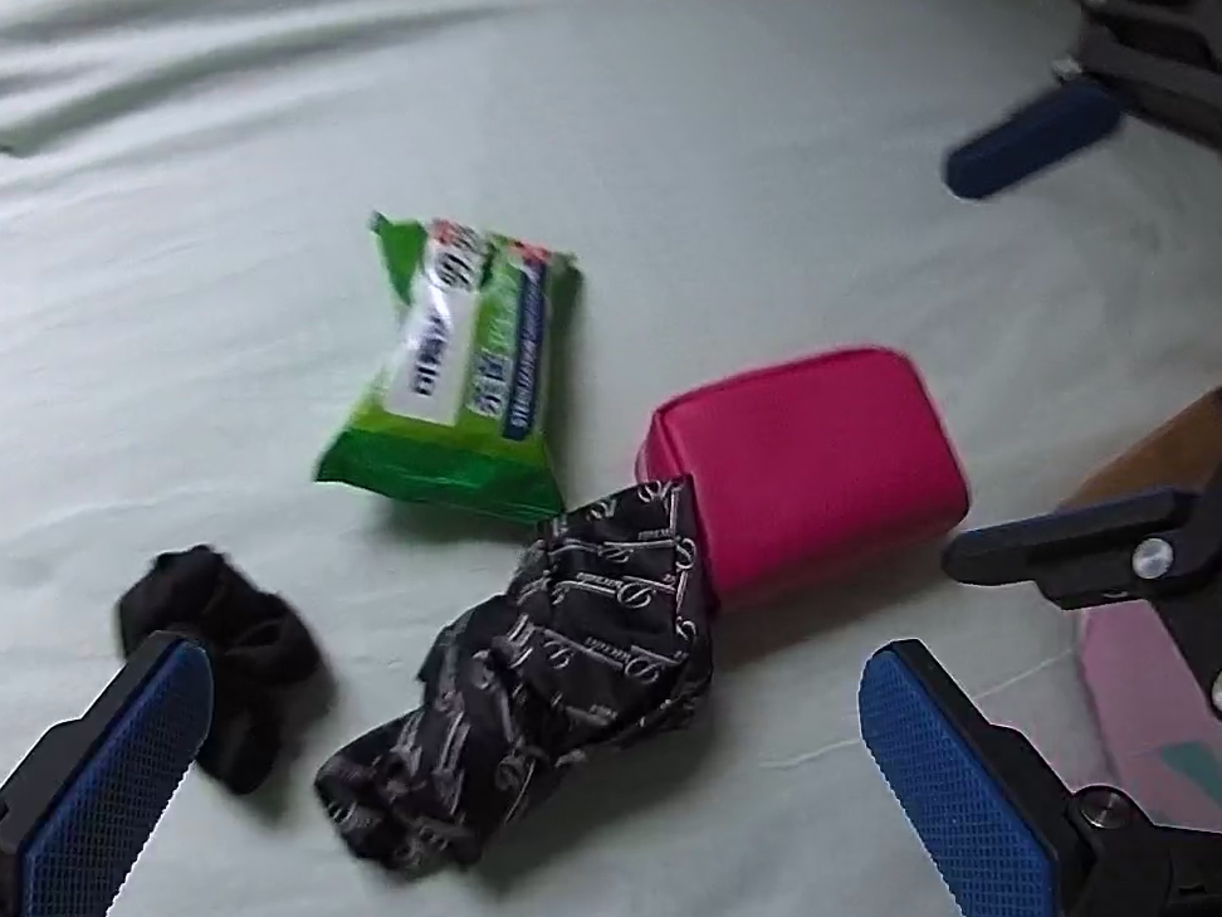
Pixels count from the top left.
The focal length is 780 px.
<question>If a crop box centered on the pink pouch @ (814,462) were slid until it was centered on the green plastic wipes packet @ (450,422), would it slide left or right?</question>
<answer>left</answer>
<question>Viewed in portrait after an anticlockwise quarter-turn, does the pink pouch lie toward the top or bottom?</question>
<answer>top</answer>
